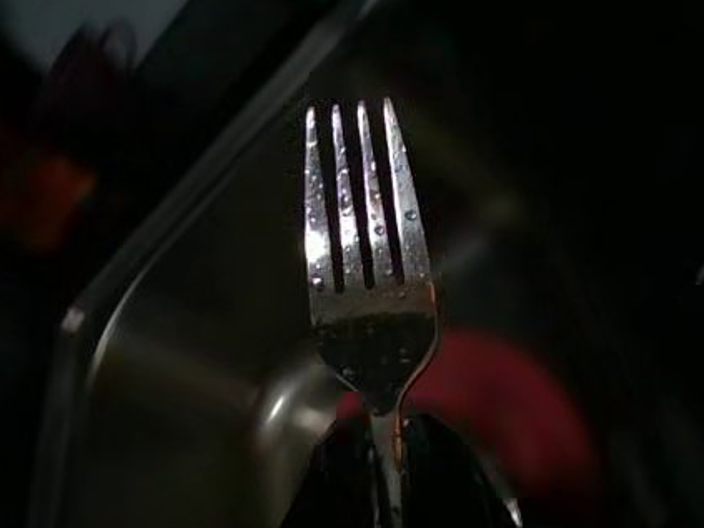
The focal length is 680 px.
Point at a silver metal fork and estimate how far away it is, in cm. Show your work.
Position in the image: (375, 330)
Edge pixels: (316, 335), (437, 322)
Apparent size = sqrt((437 - 316)^2 + (335 - 322)^2) = 122 px
True size: about 2.2 cm
Distance = focal length * true size / apparent size = 680 * 2.2 / 122 = 12.3 cm
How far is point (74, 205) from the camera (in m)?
0.542
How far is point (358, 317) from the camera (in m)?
0.120
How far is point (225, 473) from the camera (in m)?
0.514
